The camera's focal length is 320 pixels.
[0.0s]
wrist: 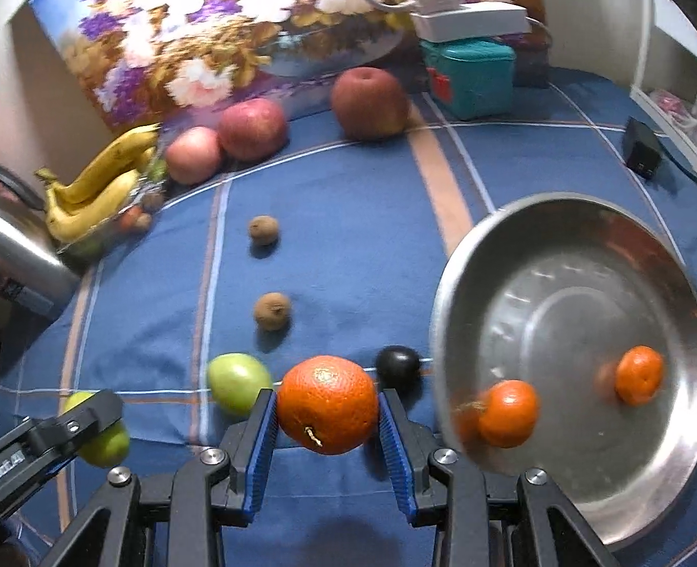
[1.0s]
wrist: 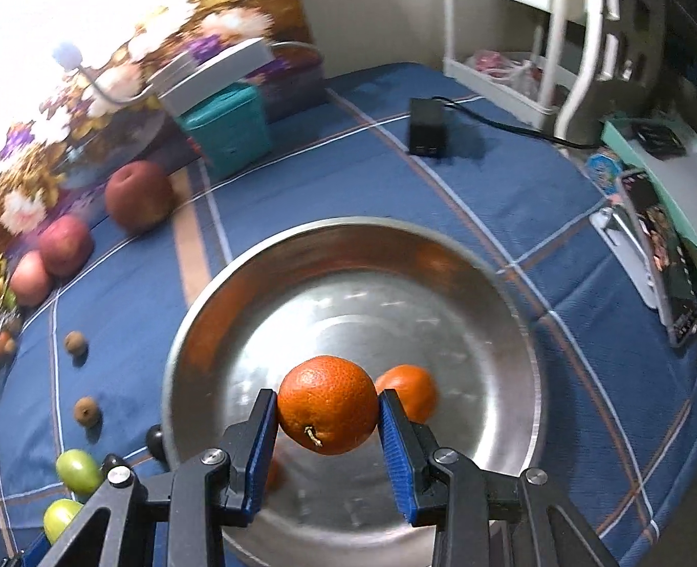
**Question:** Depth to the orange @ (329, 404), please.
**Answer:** 98 millimeters

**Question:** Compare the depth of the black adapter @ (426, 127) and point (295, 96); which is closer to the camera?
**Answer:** the black adapter @ (426, 127)

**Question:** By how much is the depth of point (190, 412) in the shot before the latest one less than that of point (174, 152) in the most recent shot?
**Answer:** 124 millimeters

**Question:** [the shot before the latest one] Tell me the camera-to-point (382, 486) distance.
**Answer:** 154 millimeters

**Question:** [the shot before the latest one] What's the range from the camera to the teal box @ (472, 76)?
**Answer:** 240 millimeters

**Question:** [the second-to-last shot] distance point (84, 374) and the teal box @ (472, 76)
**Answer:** 508 millimeters

